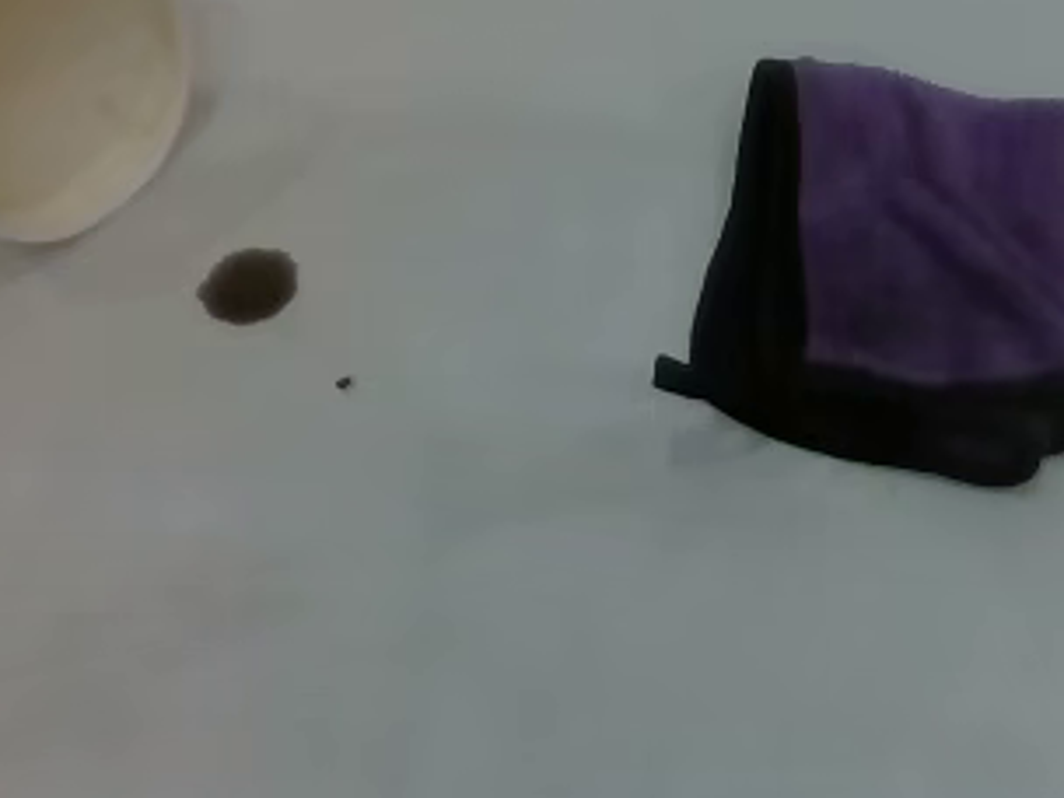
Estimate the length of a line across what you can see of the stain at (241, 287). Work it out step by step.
True size ~ 2.6 cm
Opposite edges: (201, 287), (295, 287)
Size in the image = 295 - 201 = 94 px
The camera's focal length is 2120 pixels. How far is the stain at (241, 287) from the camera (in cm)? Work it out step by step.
Depth = focal length * true size / size in the image = 2120 * 2.6 / 94 = 58.6 cm
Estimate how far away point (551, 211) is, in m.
0.611
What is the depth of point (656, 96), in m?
0.634
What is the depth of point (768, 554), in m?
0.552
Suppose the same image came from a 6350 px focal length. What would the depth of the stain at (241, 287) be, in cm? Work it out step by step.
Depth = focal length * true size / size in the image = 6350 * 2.6 / 94 = 175.6 cm
